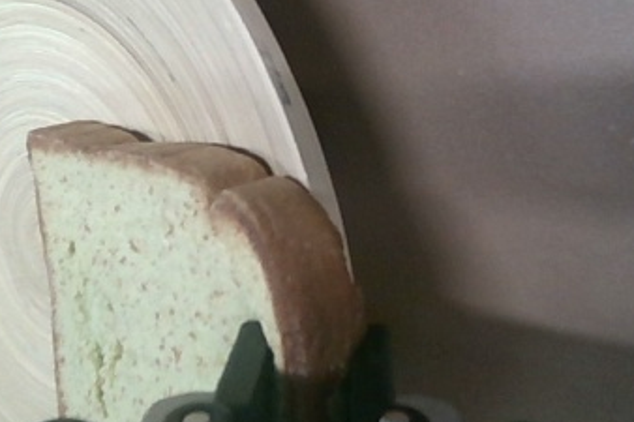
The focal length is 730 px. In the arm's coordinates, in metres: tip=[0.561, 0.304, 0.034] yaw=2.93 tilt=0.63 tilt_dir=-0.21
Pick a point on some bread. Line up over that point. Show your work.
Bread: pixel (166, 256)
Going straight down, the gripper lands at: (389, 328)
Gap right in the picture ≈ -0.032 m
Gap up in the picture ≈ 0.026 m
Picture right, in the arm's axes = (cos(yaw), sin(yaw)) = (cos(2.93), sin(2.93)) = (-0.978, 0.210)
Picture up, in the arm's axes = (-sin(yaw), cos(yaw)) = (-0.210, -0.978)
Move = gap right × picture right + gap up × picture up = -0.032 × (-0.978, 0.210) + 0.026 × (-0.210, -0.978) = (0.026, -0.032) m
Target = tip + move = (0.561, 0.304) + (0.026, -0.032) = (0.587, 0.272) m
Length of the move = √(0.026² + (-0.032)²) = 0.041 m
Already lined up (within 0.02 m)? 0.041 ≥ 0.02, so no
